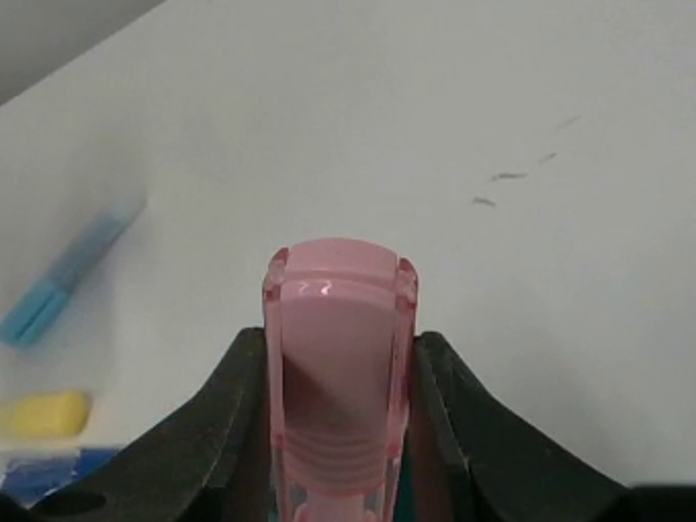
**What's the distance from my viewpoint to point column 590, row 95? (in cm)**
39 centimeters

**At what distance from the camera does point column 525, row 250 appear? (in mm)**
363 millimeters

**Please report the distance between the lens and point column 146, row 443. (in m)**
0.09 meters

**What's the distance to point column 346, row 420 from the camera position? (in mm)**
139 millimeters

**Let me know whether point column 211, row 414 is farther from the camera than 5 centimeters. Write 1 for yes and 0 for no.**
1

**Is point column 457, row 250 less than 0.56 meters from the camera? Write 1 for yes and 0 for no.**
1

